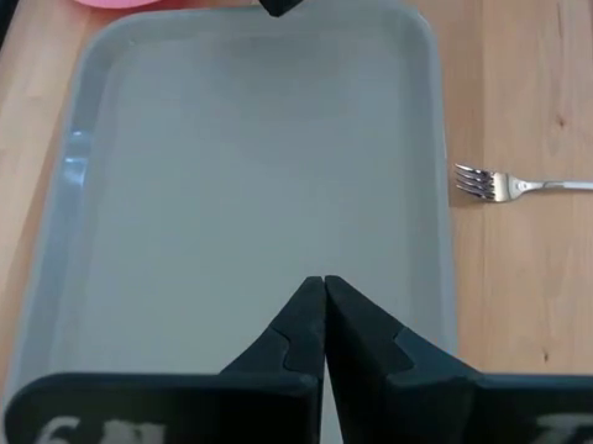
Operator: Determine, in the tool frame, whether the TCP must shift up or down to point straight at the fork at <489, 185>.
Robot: down
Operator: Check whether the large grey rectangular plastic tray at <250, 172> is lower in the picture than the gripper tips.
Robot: No
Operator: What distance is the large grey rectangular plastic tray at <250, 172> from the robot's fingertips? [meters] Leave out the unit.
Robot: 0.274
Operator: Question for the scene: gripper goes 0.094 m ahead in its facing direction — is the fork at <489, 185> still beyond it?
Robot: Yes
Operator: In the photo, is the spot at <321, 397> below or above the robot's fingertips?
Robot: Below
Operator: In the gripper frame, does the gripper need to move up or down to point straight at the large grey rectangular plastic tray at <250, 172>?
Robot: down
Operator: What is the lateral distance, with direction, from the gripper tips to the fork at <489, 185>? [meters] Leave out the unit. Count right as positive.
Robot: +0.165
